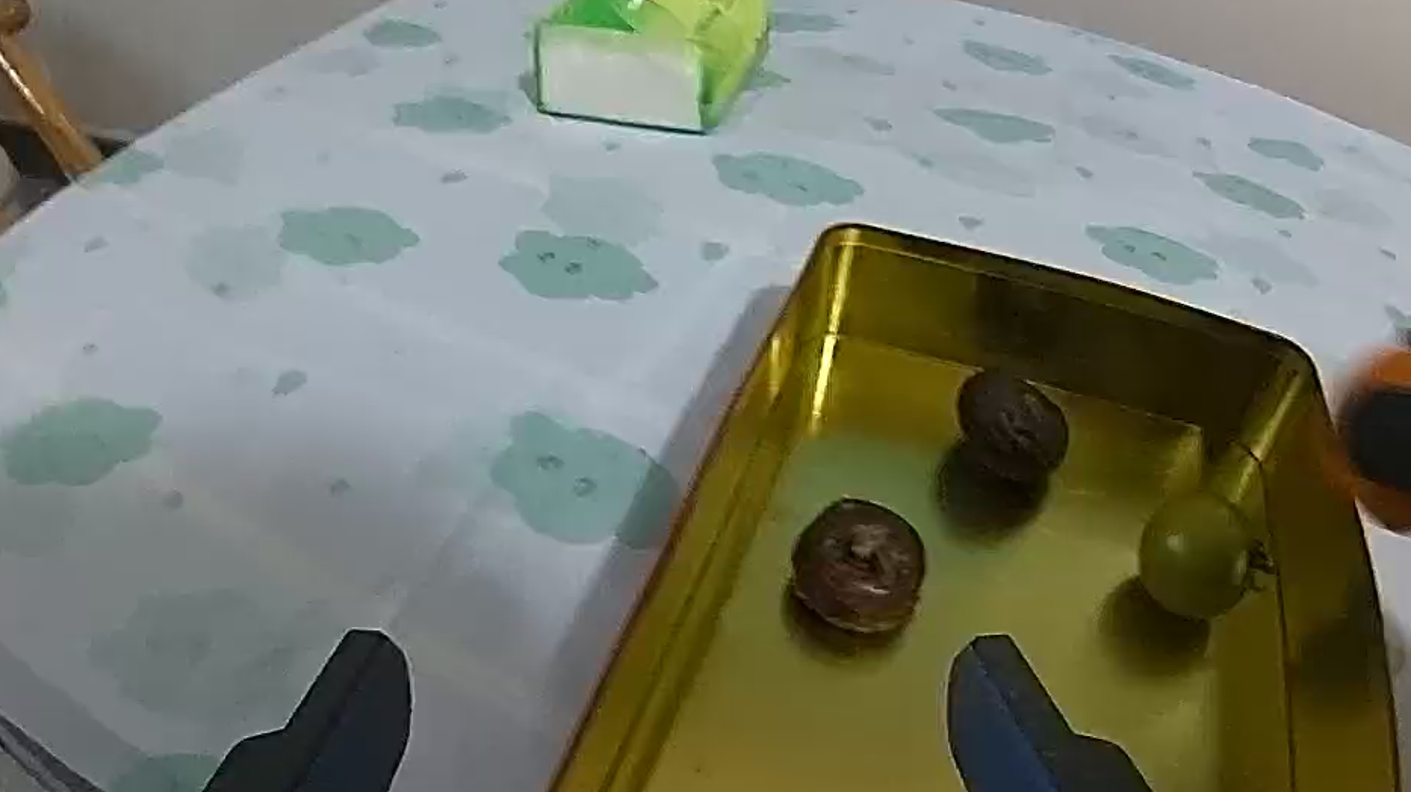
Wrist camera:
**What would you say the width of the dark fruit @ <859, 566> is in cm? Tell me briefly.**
Approximately 3.5 centimetres.

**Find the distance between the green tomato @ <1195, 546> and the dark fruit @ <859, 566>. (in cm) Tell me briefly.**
They're about 9.7 centimetres apart.

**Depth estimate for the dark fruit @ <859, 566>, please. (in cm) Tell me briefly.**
Looks like 23.2 centimetres.

